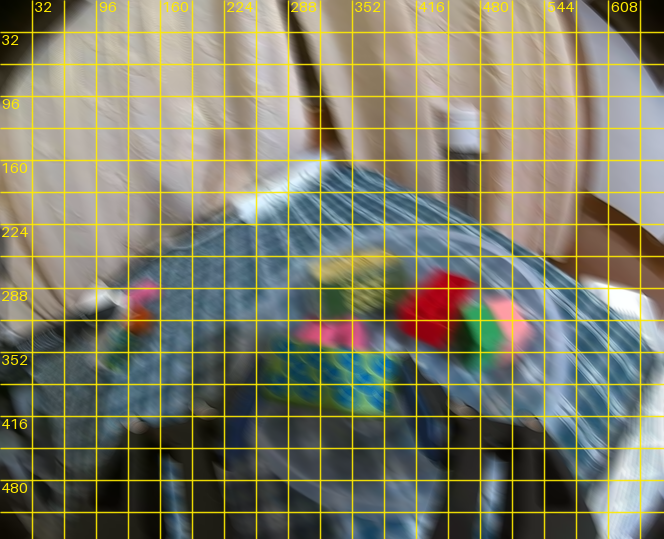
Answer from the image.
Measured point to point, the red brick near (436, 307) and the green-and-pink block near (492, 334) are 4 centimeters apart.
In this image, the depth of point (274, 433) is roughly 13 centimeters.
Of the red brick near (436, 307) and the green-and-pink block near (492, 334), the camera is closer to the green-and-pink block.
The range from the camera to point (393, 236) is 23 centimeters.
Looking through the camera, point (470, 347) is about 14 centimeters away.
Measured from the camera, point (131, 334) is 26 centimeters away.
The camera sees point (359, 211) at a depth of 36 centimeters.
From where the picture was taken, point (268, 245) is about 35 centimeters away.
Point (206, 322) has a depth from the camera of 25 centimeters.
